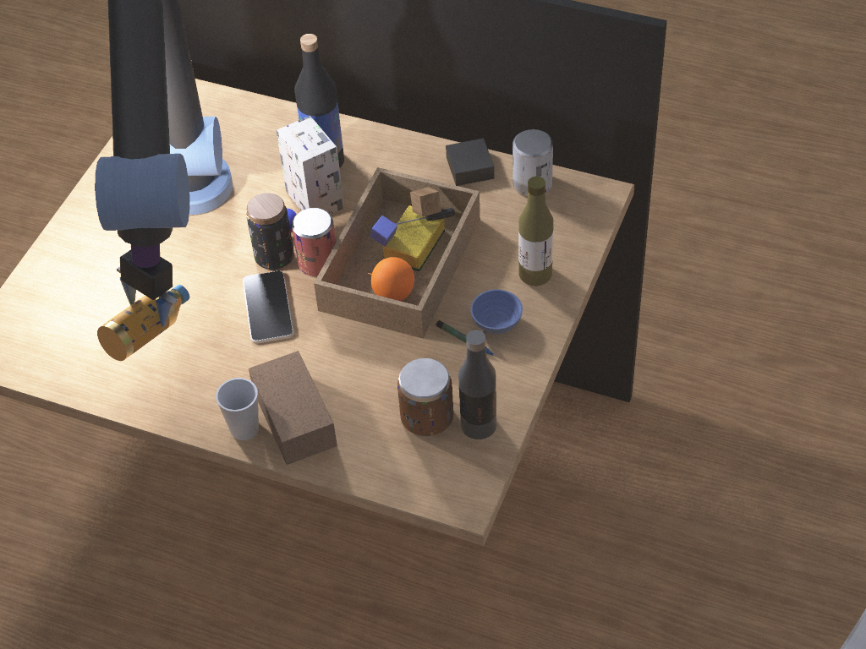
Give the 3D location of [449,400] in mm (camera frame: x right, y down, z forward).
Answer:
(27, 125, 2550)

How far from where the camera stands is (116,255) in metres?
2.881

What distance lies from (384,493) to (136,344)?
1.518 ft

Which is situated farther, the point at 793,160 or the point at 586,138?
the point at 793,160

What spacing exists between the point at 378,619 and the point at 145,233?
1.260m

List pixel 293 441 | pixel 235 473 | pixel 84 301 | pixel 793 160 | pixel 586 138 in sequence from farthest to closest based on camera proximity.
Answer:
pixel 793 160, pixel 235 473, pixel 586 138, pixel 84 301, pixel 293 441

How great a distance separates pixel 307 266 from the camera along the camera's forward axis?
110.44 inches

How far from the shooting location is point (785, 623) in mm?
3221

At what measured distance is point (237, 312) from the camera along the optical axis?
2.781m

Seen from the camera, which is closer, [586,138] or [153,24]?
[153,24]

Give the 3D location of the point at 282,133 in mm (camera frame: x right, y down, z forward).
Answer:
(-274, -348, 2838)

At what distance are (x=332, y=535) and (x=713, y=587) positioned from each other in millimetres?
821

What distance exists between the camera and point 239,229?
291.0 centimetres

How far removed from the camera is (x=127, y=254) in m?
2.397

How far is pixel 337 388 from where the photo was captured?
2663mm

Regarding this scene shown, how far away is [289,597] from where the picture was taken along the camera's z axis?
330.7 cm

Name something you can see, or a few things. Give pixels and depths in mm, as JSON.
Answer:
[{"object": "cup", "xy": [239, 407], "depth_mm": 2610}, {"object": "cube", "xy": [425, 201], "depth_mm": 2814}]

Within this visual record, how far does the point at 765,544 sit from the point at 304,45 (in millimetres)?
1462
